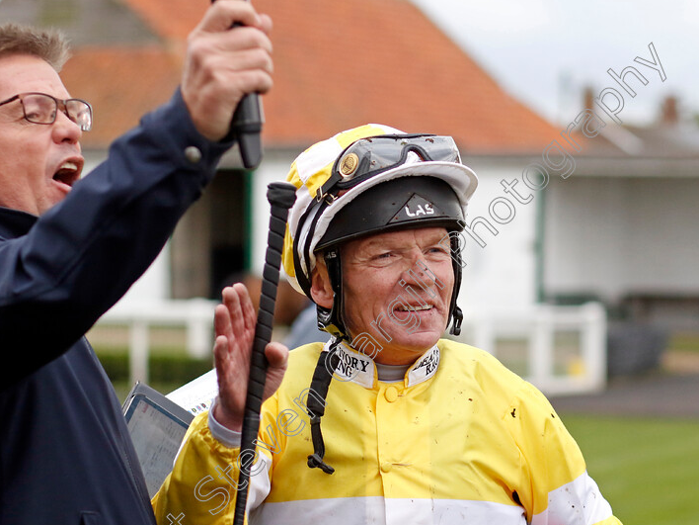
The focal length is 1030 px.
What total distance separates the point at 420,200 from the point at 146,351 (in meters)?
12.6

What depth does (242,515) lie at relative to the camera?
1.96 m

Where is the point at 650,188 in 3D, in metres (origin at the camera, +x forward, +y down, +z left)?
(25.72, -1.84, -7.46)

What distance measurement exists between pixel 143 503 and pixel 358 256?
31.7 inches

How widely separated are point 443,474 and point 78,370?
885 mm

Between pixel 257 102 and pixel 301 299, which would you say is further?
pixel 301 299

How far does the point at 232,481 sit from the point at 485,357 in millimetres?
792

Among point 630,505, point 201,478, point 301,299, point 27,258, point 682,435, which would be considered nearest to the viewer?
point 27,258

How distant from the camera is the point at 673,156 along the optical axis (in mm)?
21499

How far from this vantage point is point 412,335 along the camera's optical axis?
2444mm

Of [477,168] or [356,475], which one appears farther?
[477,168]

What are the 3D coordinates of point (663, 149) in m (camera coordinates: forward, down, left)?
(41.40, -4.49, -12.55)

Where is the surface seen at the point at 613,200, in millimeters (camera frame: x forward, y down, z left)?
(25246, -1515, -6433)

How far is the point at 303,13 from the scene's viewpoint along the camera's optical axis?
86.5 feet

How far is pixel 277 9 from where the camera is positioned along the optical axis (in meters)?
25.6

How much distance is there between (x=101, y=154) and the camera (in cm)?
1829

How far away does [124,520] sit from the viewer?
1.92 meters

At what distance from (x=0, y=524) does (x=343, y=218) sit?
1082 millimetres

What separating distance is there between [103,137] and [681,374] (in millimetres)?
11550

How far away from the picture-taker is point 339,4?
28.4m

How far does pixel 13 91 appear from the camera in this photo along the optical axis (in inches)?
78.9

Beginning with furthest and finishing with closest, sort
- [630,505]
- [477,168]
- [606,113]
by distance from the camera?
[477,168] → [630,505] → [606,113]

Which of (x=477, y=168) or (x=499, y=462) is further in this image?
(x=477, y=168)
